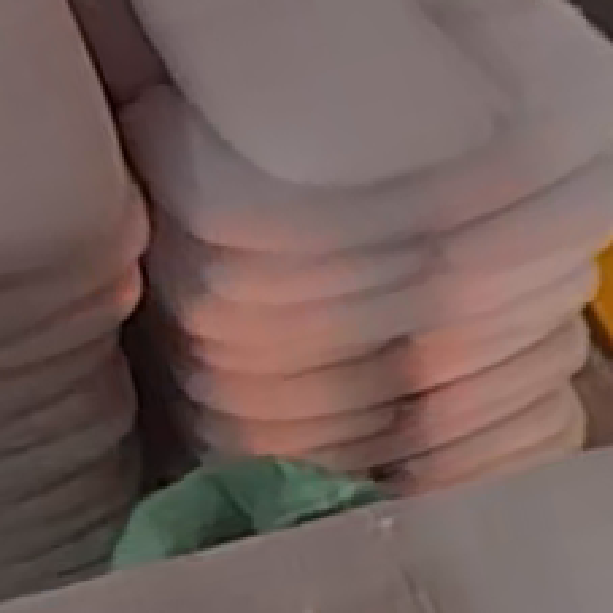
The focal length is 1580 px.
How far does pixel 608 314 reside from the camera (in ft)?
7.032

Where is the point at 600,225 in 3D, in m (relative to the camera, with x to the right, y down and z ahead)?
(0.264, -0.072, 1.452)

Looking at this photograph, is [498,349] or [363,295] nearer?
[363,295]

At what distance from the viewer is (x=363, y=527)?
2.896 ft

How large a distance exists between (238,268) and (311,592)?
1.764ft

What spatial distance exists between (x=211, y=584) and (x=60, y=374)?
1.566 feet

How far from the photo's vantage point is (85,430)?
1367 millimetres

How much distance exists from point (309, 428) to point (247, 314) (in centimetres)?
18.0

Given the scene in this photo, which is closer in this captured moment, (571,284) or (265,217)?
(265,217)

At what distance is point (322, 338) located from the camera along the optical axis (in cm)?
142.3

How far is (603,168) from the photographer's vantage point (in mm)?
1407

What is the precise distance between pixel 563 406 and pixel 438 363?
0.201 meters

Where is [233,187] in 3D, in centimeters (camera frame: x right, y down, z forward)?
(-6.2, -9.9, 133.7)

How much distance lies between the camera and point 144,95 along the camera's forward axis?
1416 mm

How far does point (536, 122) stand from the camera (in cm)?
132.7

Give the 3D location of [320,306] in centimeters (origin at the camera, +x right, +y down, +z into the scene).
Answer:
(1.1, 0.0, 138.5)

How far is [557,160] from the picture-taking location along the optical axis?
4.480ft

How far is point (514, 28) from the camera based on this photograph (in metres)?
1.528

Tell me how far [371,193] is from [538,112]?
151 mm

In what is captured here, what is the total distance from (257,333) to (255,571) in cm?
55.8

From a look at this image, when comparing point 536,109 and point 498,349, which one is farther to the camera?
point 498,349
